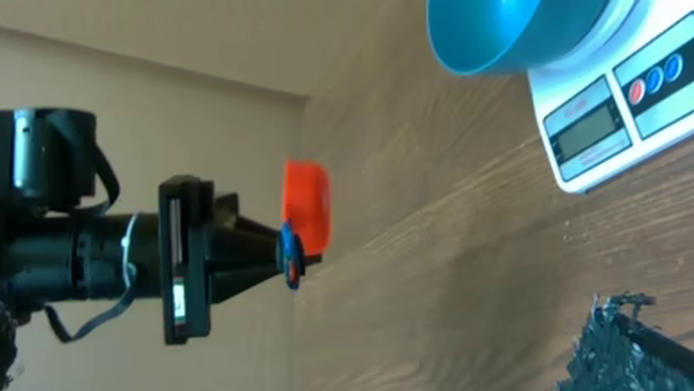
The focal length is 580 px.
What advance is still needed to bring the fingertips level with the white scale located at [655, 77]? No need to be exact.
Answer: Around 27cm
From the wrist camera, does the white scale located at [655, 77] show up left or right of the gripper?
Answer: Right
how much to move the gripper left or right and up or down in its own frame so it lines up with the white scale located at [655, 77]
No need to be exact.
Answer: 22cm right, then 5cm down
